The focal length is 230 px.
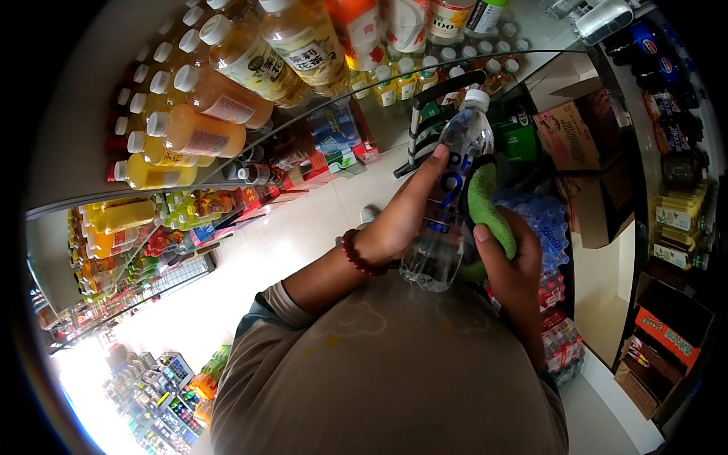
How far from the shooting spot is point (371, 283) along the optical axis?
31.0cm

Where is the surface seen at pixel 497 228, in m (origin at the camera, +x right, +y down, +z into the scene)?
(0.102, 0.001, 0.186)

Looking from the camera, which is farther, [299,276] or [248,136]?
[248,136]

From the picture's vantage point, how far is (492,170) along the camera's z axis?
21.8 centimetres

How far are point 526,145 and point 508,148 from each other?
0.171 meters

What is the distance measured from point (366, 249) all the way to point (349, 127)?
2.190 feet

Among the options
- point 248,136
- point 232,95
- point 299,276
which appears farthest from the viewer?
point 248,136

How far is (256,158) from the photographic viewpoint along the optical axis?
60.5cm

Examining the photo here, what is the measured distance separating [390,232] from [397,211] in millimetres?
24

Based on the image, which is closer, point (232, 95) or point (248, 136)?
point (232, 95)

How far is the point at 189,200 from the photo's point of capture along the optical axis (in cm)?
63.1

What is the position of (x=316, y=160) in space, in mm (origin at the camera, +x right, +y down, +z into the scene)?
(-274, -287, 927)

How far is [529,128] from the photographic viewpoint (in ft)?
3.003

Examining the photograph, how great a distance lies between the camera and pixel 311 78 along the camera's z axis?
237mm

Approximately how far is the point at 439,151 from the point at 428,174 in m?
0.028

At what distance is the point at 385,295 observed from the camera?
28.8cm

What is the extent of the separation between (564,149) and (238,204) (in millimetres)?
1394

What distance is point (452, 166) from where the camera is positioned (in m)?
0.224

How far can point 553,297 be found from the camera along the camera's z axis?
871 millimetres

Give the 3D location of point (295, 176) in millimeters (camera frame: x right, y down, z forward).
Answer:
(-372, -222, 942)

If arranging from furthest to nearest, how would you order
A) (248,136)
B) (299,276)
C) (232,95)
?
(248,136) → (299,276) → (232,95)

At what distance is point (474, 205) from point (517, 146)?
3.871 ft
